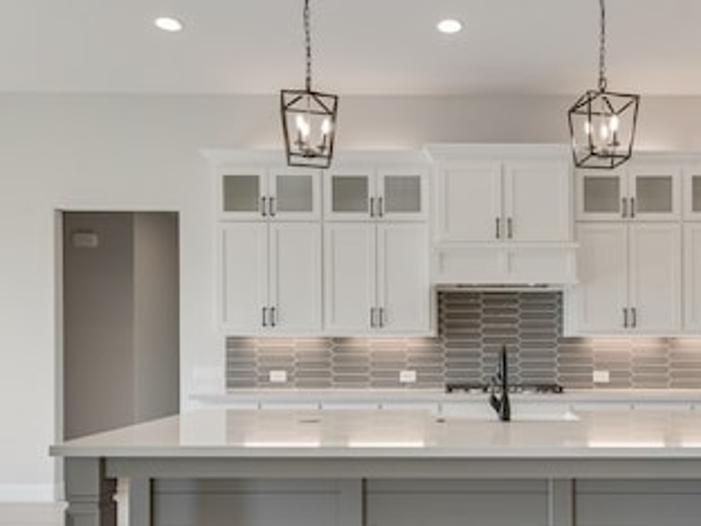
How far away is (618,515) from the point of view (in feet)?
9.99

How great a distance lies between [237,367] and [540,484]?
373cm

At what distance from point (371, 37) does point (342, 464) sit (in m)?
3.36

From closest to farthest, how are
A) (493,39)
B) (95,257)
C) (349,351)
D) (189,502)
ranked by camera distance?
1. (189,502)
2. (493,39)
3. (349,351)
4. (95,257)

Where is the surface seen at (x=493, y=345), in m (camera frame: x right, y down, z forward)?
(1.08, 0.62, 6.34)

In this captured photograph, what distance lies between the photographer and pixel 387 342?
21.0 feet

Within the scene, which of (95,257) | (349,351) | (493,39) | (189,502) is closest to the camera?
(189,502)

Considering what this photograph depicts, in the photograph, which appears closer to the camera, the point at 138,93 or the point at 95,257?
the point at 138,93

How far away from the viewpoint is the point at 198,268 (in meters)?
6.63

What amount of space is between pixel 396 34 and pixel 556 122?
1663 millimetres

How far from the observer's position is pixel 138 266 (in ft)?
27.2

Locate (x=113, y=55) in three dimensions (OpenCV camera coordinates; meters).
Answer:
(-1.51, -1.33, 6.00)

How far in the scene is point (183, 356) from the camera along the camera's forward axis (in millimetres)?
6556

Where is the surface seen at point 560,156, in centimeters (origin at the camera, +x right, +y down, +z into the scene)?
(145, -74, 586)

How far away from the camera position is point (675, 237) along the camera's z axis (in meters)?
5.85

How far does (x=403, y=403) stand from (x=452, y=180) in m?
1.57

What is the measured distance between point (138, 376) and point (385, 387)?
2859 mm

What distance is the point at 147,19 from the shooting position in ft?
17.6

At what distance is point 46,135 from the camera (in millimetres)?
6895

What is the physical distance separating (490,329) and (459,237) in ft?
2.86

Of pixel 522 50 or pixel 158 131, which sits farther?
pixel 158 131

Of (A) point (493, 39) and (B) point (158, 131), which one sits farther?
(B) point (158, 131)

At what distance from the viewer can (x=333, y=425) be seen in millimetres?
3393
